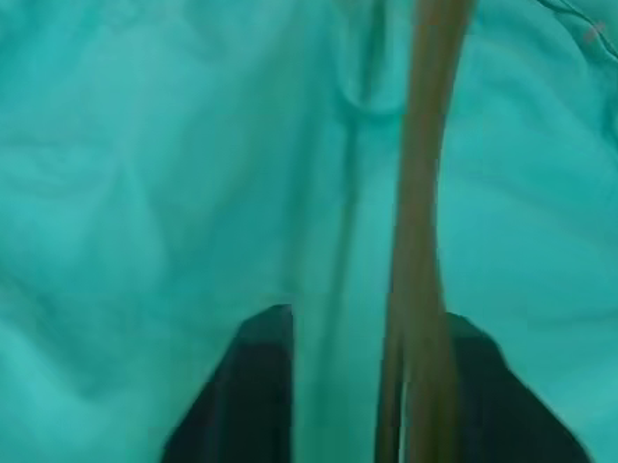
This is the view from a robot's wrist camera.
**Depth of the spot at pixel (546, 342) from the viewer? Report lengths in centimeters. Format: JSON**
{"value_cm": 14.7}

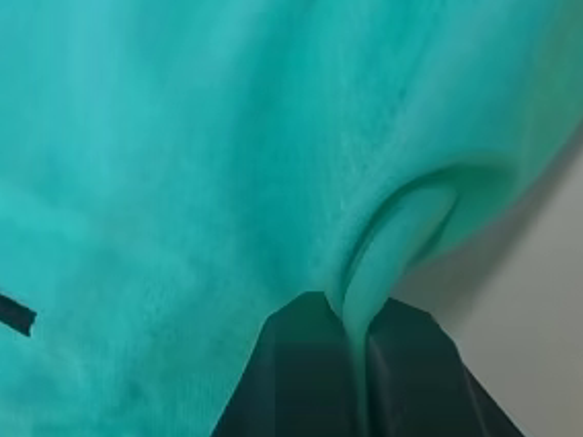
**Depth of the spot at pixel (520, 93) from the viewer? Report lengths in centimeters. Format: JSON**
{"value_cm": 10.4}

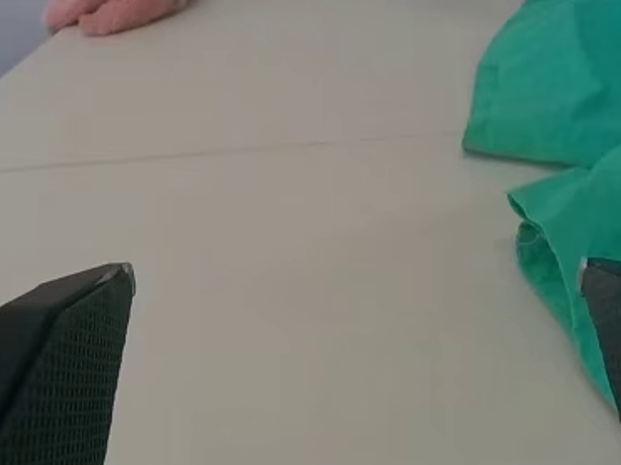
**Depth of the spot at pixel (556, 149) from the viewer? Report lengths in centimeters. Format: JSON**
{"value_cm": 28.6}

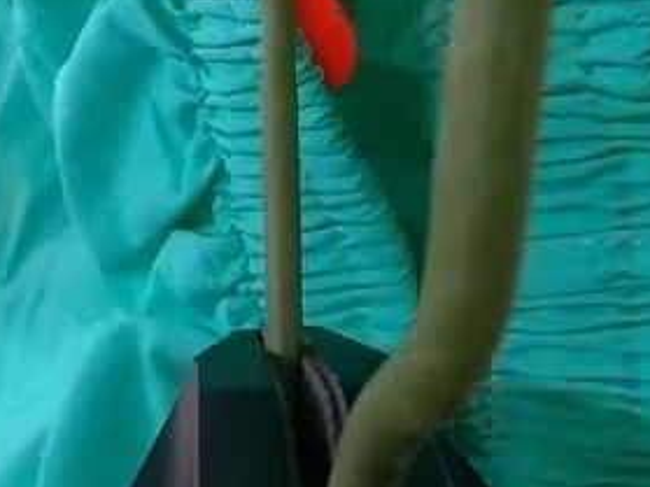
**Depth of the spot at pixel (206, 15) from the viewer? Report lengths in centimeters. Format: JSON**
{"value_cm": 10.1}

